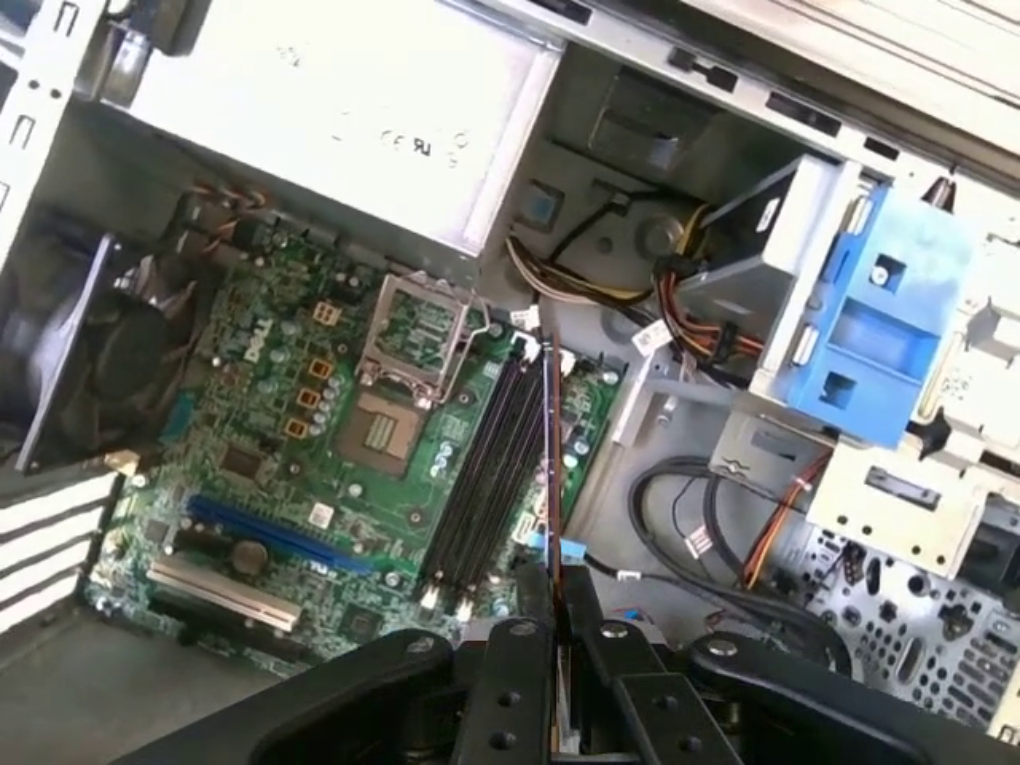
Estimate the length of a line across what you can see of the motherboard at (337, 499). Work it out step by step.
True size ≈ 24.7 cm
Edges: (277, 673), (416, 274)
Apparent size = √((416 - 277)² + (673 - 274)²) = 423 px
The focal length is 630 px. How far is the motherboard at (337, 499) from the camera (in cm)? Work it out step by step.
Depth = focal length · true size / apparent size = 630 · 24.7 / 423 = 36.8 cm
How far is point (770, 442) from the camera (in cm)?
32.6
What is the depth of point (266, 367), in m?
0.358
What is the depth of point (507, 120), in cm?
21.6
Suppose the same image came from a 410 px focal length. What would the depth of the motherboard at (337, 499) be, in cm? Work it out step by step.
Depth = focal length · true size / apparent size = 410 · 24.7 / 423 = 23.9 cm
